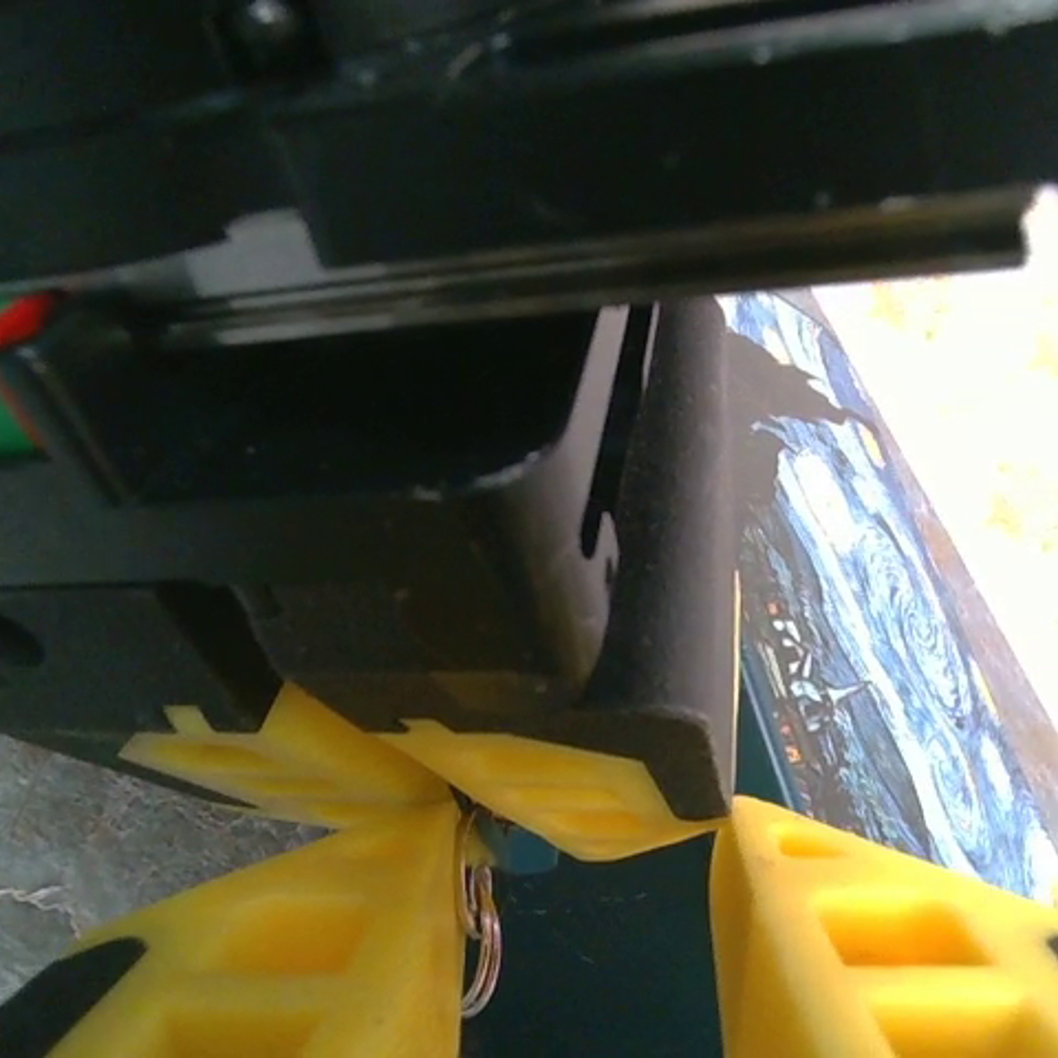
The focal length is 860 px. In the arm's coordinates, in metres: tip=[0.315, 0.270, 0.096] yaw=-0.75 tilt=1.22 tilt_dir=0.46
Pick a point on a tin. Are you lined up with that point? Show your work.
Tin: at (869, 642)
Where the gripper would land if lowered straight down: (594, 845)
Gap right in the picture ≈ 0.088 m
Gap up in the picture ≈ 0.059 m
Picture right, in the arm's axes = (cos(yaw), sin(yaw)) = (cos(-0.75), sin(-0.75)) = (0.732, -0.682)
Picture up, in the arm's axes = (-sin(yaw), cos(yaw)) = (0.682, 0.732)
Move = gap right × picture right + gap up × picture up = 0.088 × (0.732, -0.682) + 0.059 × (0.682, 0.732) = (0.105, -0.017) m
Target = tip + move = (0.315, 0.270) + (0.105, -0.017) = (0.420, 0.253) m
Length of the move = √(0.105² + (-0.017)²) = 0.106 m
Lined up (within 0.02 m)? 0.106 ≥ 0.02, so no
